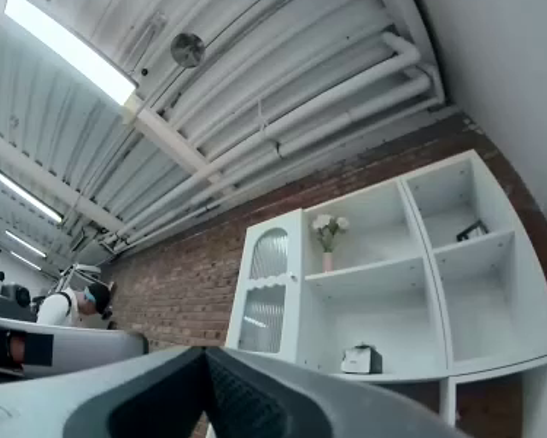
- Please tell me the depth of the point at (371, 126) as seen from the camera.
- about 1383 millimetres
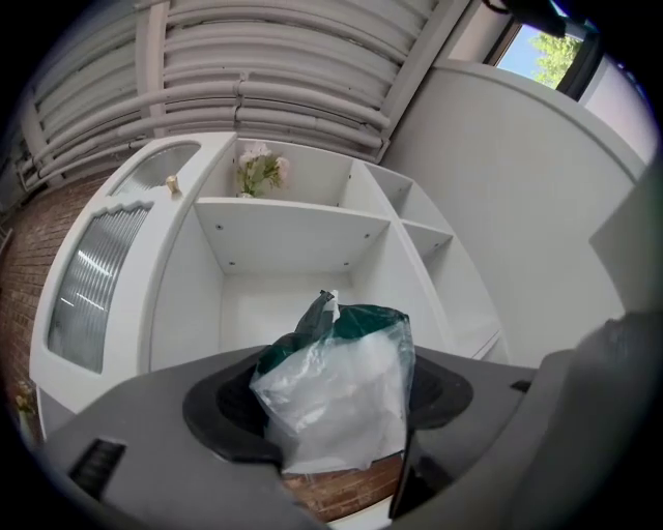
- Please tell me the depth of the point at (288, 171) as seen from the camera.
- about 491 millimetres
